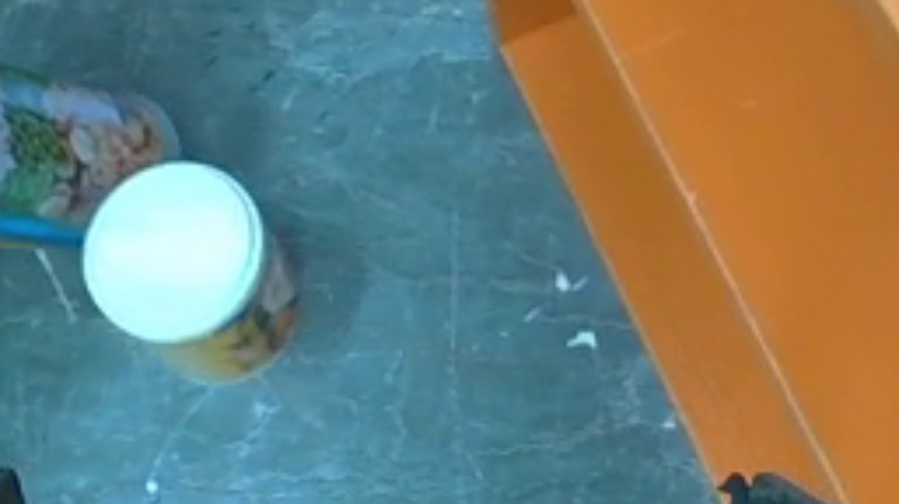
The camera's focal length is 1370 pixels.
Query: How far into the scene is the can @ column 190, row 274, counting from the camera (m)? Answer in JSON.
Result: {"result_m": 0.475}
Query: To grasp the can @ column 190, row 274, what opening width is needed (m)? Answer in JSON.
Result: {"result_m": 0.061}
